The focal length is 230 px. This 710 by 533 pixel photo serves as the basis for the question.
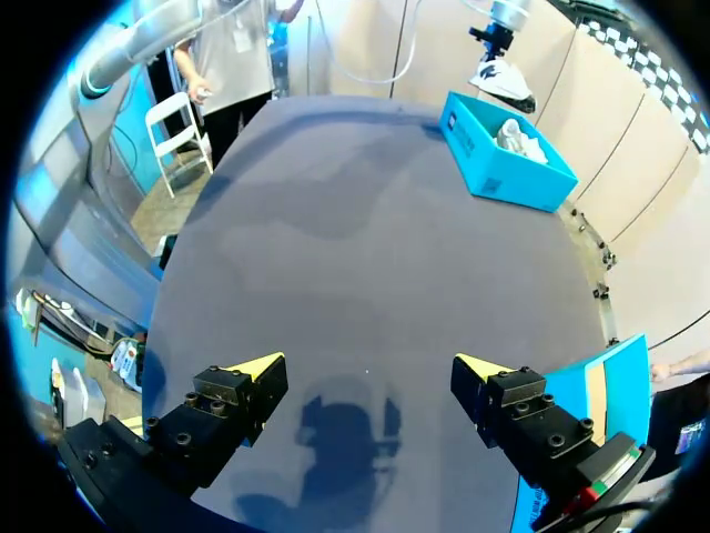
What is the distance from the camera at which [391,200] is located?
44.9cm

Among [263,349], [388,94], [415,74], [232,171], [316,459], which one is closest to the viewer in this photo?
[316,459]

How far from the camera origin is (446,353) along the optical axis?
316mm

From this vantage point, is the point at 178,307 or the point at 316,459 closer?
the point at 316,459

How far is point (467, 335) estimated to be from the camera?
1.087ft

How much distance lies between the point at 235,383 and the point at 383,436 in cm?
26.6

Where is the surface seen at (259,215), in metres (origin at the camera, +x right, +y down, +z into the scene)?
(-0.215, -0.110, 0.404)

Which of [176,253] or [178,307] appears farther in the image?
[176,253]

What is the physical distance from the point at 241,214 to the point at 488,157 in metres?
0.518

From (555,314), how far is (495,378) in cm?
43.7

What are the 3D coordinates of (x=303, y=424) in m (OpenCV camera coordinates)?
(-0.089, 0.199, 0.252)

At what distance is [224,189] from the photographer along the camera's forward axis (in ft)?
1.428

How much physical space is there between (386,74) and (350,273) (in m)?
1.874

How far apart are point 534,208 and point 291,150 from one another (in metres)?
0.661

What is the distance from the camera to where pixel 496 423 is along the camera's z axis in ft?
0.203

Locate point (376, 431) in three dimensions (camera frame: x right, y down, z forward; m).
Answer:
(0.007, 0.208, 0.257)

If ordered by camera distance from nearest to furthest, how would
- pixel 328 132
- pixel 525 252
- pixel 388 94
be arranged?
pixel 525 252, pixel 328 132, pixel 388 94

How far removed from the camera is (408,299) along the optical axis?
0.352 m

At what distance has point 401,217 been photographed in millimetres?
430

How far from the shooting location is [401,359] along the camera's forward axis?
0.308 metres

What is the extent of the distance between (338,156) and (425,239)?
0.299 metres

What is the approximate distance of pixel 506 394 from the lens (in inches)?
2.42

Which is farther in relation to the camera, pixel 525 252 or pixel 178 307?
pixel 525 252
